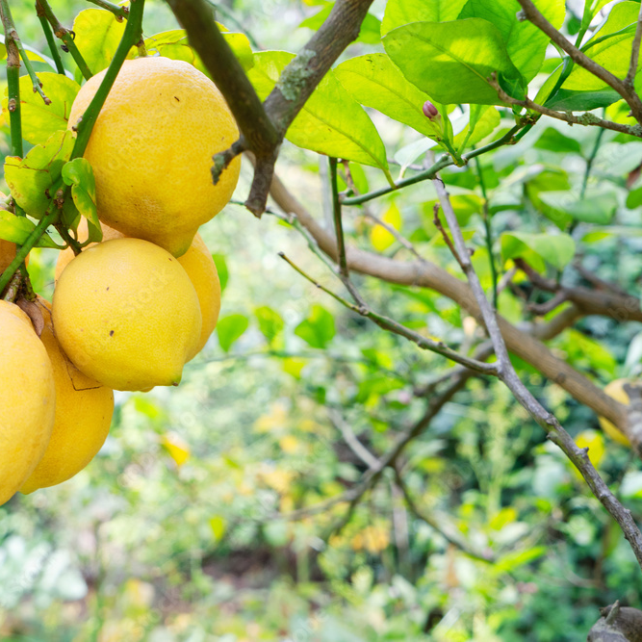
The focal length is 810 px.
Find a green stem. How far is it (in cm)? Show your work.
Location: (432, 169)
Edge pixels: (344, 204), (519, 127)
Apparent size = √((519 − 344)² + (204 − 127)²) = 191 px
True size ≈ 8.4 cm
Distance = focal length × true size ÷ apparent size = 810 × 8.4 ÷ 191 = 35.6 cm
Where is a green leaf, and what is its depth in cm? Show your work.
Location: (454, 61)
Edge pixels: (383, 40), (526, 83)
Apparent size = √((526 − 383)² + (83 − 40)²) = 149 px
True size ≈ 5.7 cm
Distance = focal length × true size ÷ apparent size = 810 × 5.7 ÷ 149 = 31.0 cm
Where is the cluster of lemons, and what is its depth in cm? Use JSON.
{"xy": [93, 320], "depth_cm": 30.7}
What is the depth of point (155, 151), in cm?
30.4
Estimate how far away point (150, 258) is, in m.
0.31
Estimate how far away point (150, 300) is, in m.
0.31
